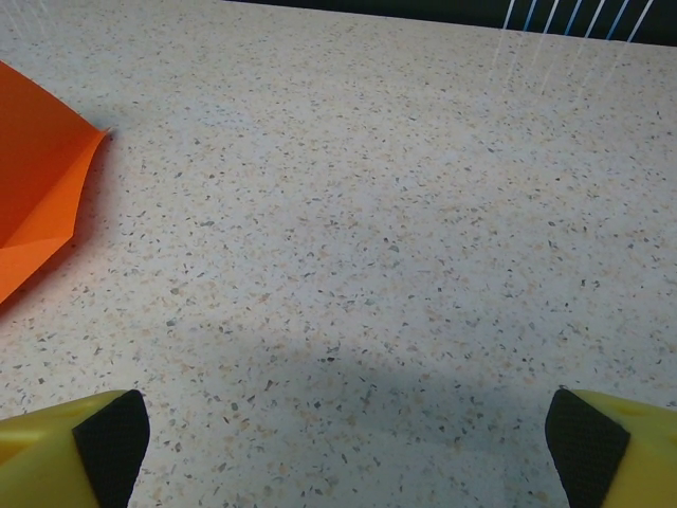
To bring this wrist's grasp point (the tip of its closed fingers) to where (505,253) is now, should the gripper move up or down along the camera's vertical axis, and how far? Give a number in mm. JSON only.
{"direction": "up", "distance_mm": 37}

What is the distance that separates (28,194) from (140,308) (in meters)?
0.104

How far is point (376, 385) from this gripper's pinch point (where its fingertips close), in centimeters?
8.2

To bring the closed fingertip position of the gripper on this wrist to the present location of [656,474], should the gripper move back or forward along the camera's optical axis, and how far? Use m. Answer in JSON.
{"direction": "back", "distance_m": 0.031}

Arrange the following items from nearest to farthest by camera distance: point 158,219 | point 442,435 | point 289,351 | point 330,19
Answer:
1. point 442,435
2. point 289,351
3. point 158,219
4. point 330,19

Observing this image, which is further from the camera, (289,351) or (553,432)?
(289,351)

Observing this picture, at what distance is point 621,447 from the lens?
0.229 feet

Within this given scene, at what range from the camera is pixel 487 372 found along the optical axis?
0.577ft

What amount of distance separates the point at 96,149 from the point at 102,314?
0.421 feet

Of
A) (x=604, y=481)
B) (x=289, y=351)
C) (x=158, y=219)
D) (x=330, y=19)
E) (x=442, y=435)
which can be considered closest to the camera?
(x=604, y=481)

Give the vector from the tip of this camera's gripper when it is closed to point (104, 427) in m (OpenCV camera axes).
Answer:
(-0.047, -0.002, -0.014)

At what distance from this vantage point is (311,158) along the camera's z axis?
26.0 centimetres

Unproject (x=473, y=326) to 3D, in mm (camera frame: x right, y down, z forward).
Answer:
(61, 31, 189)

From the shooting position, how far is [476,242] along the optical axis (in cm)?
22.0

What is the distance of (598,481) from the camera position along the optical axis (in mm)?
76

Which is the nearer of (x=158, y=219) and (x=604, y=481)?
(x=604, y=481)

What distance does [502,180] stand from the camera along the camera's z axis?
9.83 inches

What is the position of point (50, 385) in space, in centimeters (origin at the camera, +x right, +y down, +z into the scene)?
(-12.0, 5.3, 16.9)

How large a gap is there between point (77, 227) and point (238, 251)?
9.1 cm

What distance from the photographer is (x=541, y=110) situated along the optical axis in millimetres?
296

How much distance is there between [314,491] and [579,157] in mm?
250

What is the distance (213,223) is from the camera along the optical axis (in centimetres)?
22.5

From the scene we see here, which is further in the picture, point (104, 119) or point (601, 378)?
point (104, 119)

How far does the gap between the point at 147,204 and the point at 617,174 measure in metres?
0.283

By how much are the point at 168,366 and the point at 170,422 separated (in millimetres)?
24

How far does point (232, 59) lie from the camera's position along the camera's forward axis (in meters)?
0.334

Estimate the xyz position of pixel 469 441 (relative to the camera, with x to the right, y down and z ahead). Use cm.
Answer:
(5.0, 7.1, 15.9)
